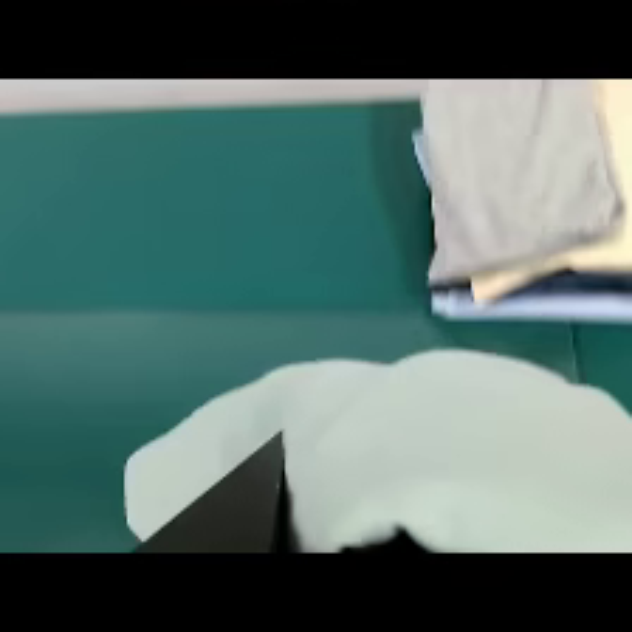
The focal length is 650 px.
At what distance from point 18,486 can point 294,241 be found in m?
0.370

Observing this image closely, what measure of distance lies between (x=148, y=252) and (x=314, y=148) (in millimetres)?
237

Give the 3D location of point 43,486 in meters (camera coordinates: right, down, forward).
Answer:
(-0.207, 0.122, 0.580)

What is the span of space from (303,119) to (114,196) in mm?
250

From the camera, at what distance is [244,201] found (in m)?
0.740

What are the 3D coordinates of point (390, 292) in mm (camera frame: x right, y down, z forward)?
(118, -60, 657)

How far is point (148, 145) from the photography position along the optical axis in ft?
2.668

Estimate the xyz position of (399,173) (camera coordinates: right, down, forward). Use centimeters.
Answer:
(14.2, -20.2, 73.5)

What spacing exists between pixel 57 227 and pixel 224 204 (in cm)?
19.6

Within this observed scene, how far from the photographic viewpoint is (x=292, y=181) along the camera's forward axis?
0.748m

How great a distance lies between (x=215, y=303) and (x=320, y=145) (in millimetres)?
249

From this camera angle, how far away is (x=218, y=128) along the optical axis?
812 mm

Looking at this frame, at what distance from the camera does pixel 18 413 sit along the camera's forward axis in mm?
628

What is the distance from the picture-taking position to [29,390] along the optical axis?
25.17 inches

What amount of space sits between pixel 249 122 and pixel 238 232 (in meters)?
0.181

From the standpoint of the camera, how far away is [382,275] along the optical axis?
66.9 cm

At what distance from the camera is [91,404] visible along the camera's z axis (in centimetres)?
62.2

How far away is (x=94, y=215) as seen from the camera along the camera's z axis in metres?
0.756
